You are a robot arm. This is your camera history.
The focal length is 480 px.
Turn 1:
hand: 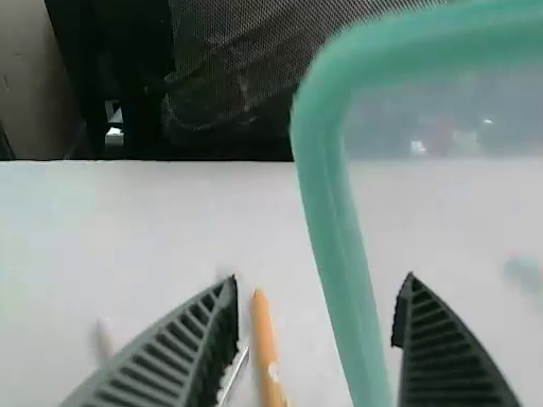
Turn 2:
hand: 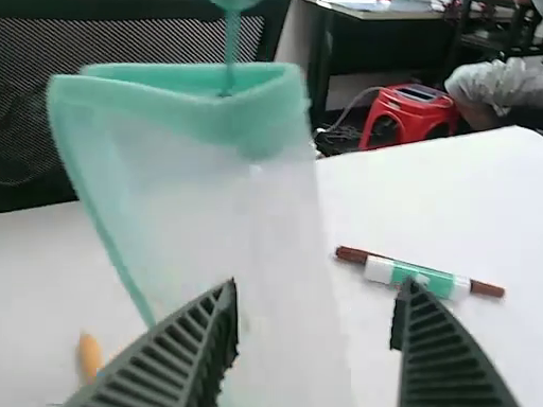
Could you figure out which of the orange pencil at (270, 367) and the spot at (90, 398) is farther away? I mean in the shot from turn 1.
the orange pencil at (270, 367)
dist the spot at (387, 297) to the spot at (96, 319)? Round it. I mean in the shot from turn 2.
about 21 cm
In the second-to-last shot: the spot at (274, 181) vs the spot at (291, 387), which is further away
the spot at (274, 181)
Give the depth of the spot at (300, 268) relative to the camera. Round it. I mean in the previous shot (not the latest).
about 36 cm
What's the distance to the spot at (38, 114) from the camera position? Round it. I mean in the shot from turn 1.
about 116 cm
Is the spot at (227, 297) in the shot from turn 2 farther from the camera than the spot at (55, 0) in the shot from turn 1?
no
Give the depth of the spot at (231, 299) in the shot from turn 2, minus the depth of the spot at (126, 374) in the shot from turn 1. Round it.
3 cm
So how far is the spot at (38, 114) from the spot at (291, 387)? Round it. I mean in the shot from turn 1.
about 110 cm
